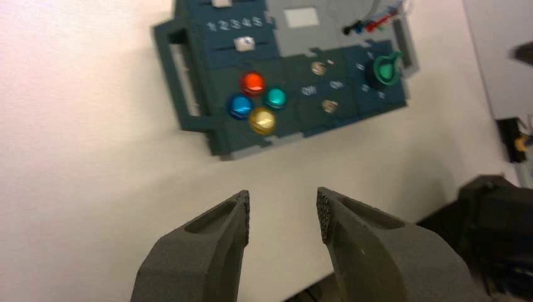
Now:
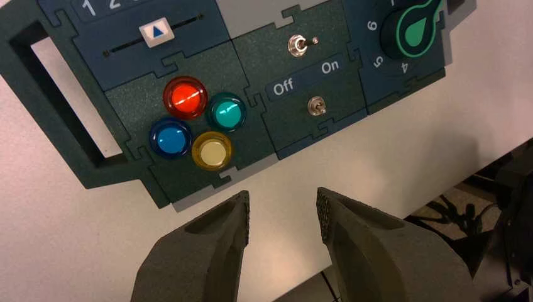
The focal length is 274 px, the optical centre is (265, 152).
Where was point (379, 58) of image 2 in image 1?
[365, 86]
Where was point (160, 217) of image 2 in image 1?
[202, 191]
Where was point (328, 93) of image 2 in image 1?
[335, 100]
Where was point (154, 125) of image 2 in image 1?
[232, 96]
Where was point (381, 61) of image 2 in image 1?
[366, 87]
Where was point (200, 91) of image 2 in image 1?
[262, 82]
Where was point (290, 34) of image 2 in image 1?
[314, 61]
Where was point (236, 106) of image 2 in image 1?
[281, 95]
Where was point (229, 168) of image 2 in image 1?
[271, 135]
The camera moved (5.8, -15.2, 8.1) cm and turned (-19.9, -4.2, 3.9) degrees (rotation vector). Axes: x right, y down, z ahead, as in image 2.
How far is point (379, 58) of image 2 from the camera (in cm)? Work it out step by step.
Match in image 1: (365, 86)
Lens distortion: small
With the camera's turn undone = (365, 86) rotated by (19.9, 4.2, -3.9) degrees = (399, -43)
Disparity in y = -43 - 58 = -101 px
Pixels from centre = -43 - 152 = -195 px
Depth = (focal length * move down - pixels from centre * move ahead) / disparity = (274 * (-15.2) - (-195) * 8.1) / (-101) = (-4164.8 - (-1579.5)) / (-101) = -2585.3 / (-101) = 25.6 cm
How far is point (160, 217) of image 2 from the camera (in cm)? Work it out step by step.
Match in image 1: (202, 191)
Lens distortion: small
With the camera's turn undone = (202, 191) rotated by (19.9, 4.2, -3.9) degrees = (222, 98)
Disparity in y = 98 - 217 = -119 px
Pixels from centre = 98 - 152 = -54 px
Depth = (focal length * move down - pixels from centre * move ahead) / disparity = (274 * (-15.2) - (-54) * 8.1) / (-119) = (-4164.8 - (-437.4)) / (-119) = -3727.4 / (-119) = 31.3 cm
